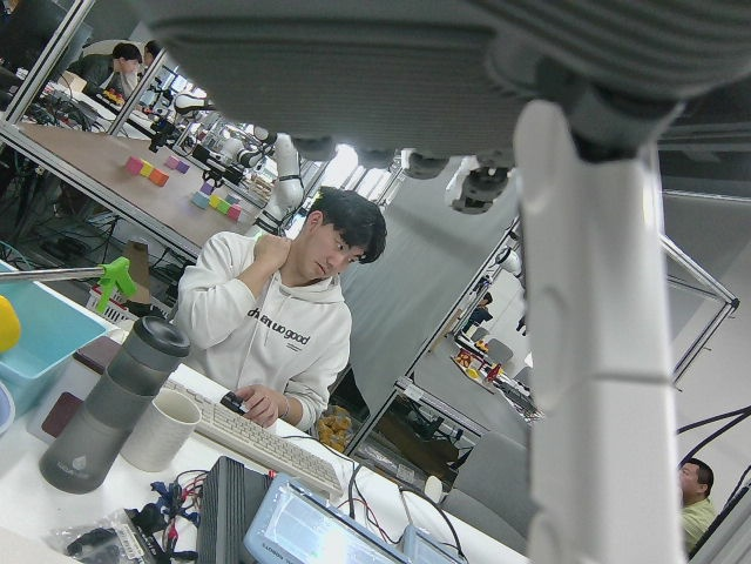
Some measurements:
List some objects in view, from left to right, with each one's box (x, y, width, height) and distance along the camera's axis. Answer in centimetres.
- light blue plastic bin: [0, 276, 107, 141], 85.9 cm
- yellow object: [0, 295, 21, 57], 76.2 cm
- gray water bottle: [39, 316, 151, 178], 67.1 cm
- beige keyboard: [164, 381, 180, 118], 100.7 cm
- blue-white electronic device: [243, 475, 168, 89], 74.2 cm

